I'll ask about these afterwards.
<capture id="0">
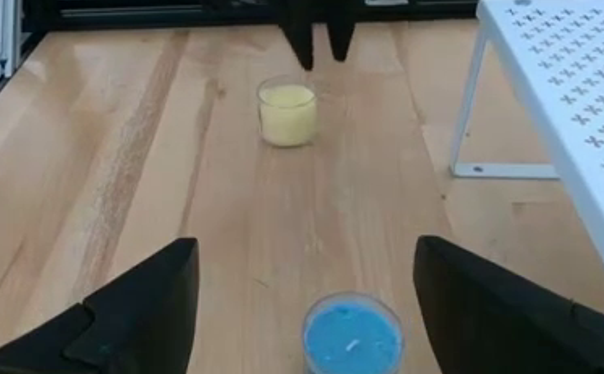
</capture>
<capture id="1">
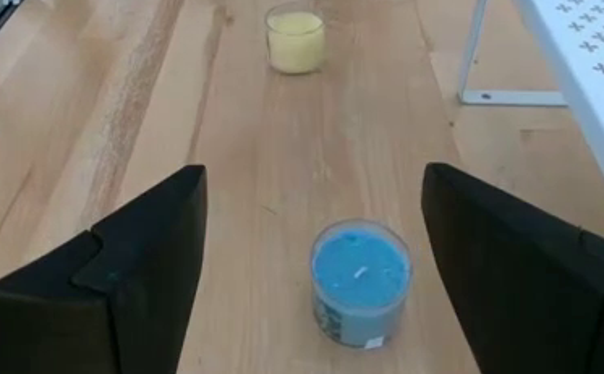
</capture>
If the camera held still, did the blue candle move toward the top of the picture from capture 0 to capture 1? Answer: yes
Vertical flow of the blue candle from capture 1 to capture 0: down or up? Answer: down
